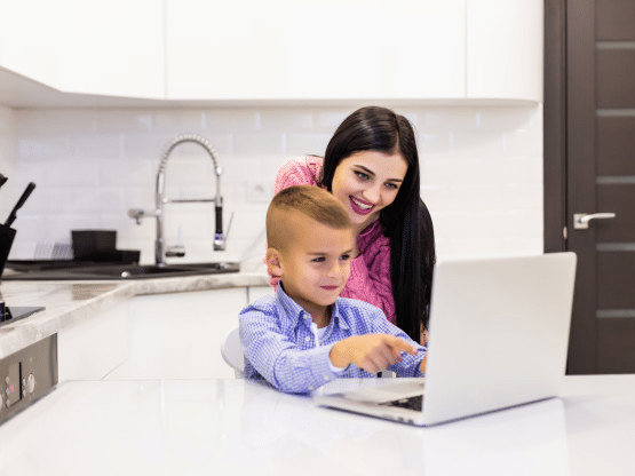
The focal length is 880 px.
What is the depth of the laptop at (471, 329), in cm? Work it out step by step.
Opposite edges: (314, 392), (564, 373)
Actual size ≈ 32.9 cm
Apparent size = sqrt((564 - 314)^2 + (392 - 373)^2) = 251 px
Distance from the camera = focal length * actual size / apparent size = 880 * 32.9 / 251 = 115.3 cm
